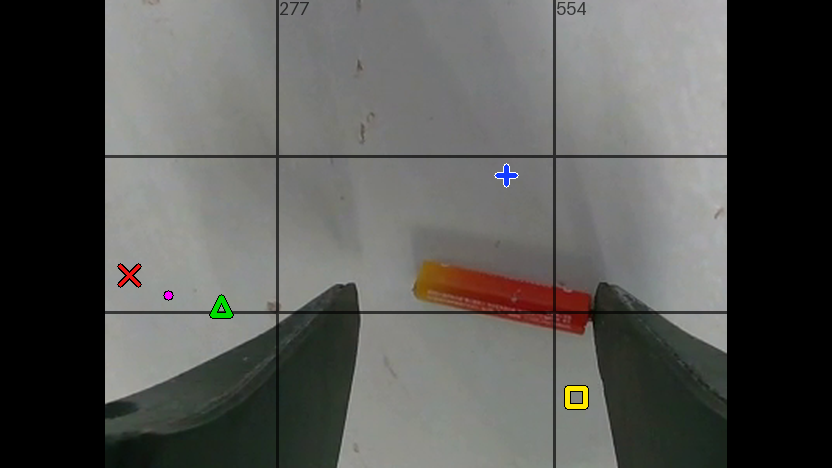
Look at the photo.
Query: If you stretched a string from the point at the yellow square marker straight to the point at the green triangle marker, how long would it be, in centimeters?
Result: They're about 10.3 centimetres apart.
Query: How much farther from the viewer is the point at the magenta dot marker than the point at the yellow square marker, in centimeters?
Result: About 3.1 centimetres further away.
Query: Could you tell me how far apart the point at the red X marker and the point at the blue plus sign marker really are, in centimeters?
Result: Around 11.7 centimetres.
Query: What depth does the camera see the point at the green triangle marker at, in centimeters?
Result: Its depth is about 18.1 centimetres.
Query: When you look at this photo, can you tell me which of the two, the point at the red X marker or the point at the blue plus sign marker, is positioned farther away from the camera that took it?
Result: Farther: the point at the red X marker
